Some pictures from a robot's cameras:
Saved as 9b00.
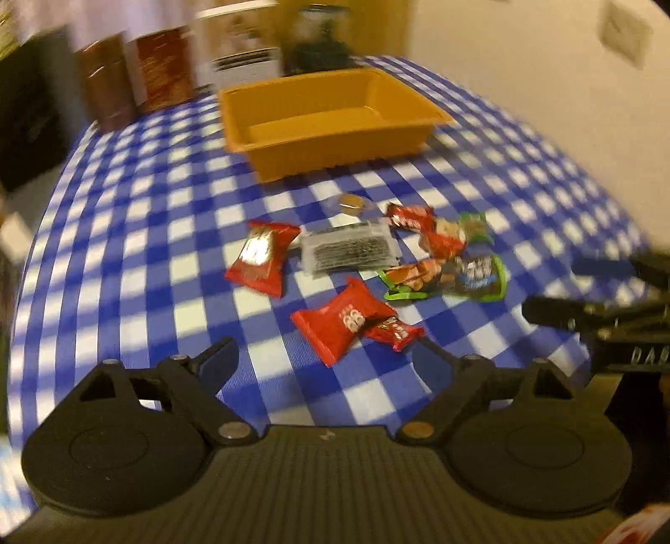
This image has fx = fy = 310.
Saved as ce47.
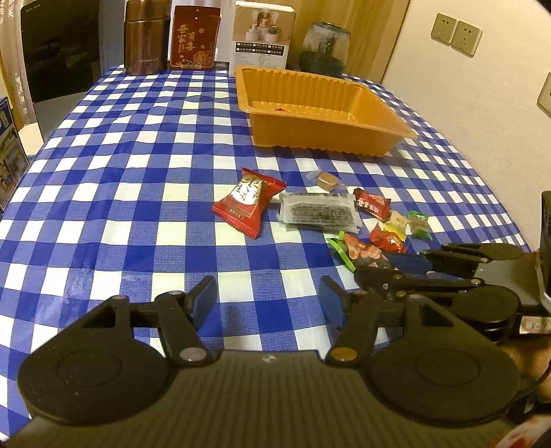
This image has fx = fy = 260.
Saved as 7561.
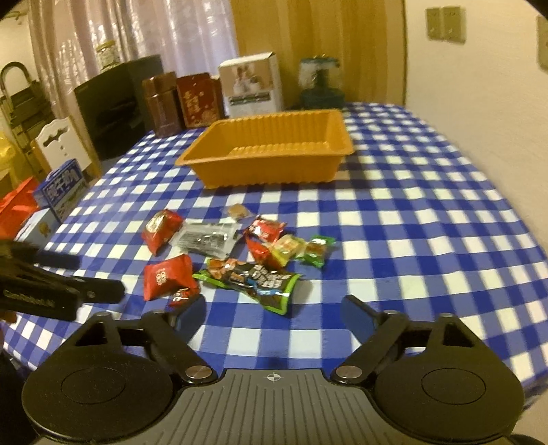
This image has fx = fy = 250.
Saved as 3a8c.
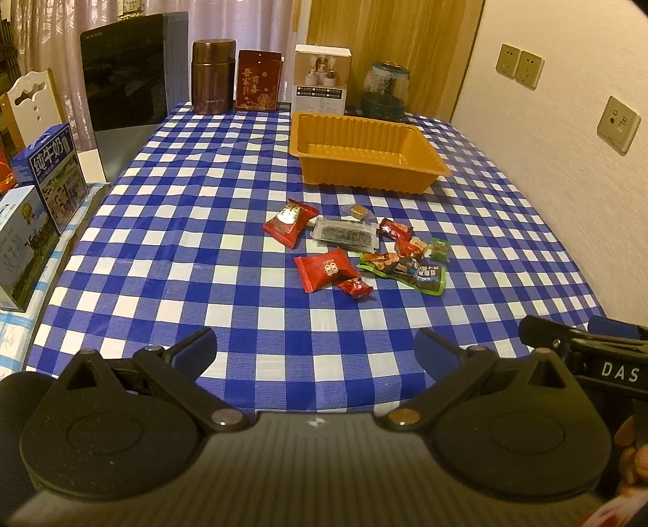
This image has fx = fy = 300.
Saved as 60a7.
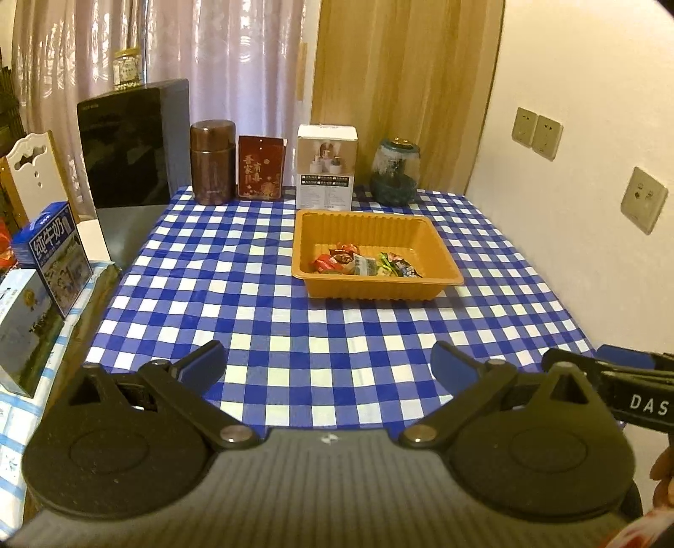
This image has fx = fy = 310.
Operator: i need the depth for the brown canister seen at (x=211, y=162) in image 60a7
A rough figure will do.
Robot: roughly 671 mm
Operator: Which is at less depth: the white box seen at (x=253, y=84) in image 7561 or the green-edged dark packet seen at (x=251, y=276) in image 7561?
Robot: the green-edged dark packet
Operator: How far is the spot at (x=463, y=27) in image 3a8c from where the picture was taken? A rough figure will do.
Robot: roughly 644 mm
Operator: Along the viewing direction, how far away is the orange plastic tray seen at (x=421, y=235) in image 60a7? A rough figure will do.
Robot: roughly 628 mm
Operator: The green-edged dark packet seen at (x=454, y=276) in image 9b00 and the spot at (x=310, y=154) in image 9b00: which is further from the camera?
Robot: the spot at (x=310, y=154) in image 9b00
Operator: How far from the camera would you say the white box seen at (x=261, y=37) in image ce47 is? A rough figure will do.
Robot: roughly 479 mm
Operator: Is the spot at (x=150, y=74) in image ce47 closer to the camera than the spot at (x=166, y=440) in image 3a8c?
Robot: no
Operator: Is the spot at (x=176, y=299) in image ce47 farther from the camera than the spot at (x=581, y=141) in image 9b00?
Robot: no
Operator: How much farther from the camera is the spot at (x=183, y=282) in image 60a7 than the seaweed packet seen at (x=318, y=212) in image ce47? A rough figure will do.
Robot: 249 mm
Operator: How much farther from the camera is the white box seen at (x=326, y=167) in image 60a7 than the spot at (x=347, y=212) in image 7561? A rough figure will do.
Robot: 359 mm
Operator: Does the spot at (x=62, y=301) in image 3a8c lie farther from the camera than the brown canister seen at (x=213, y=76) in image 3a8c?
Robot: no
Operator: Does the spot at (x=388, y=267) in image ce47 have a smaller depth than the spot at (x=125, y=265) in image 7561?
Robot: yes
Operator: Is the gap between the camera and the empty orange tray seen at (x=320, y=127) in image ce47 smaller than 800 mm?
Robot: yes
